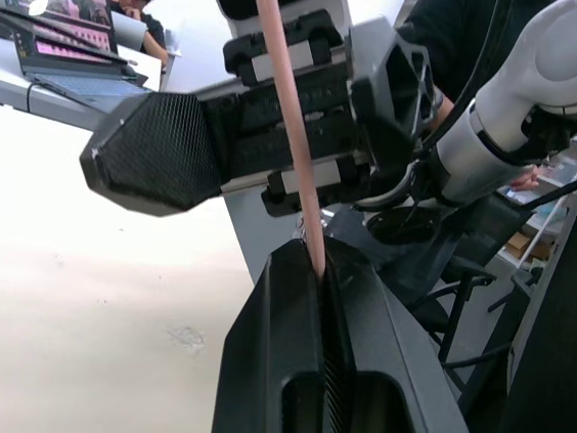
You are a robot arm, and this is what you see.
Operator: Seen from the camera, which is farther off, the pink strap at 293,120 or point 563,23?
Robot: Point 563,23
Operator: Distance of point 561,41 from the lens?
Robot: 22.3 centimeters
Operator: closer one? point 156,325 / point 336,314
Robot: Point 336,314
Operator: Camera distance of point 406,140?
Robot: 10.1 centimeters
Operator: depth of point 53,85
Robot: 77.5 centimeters
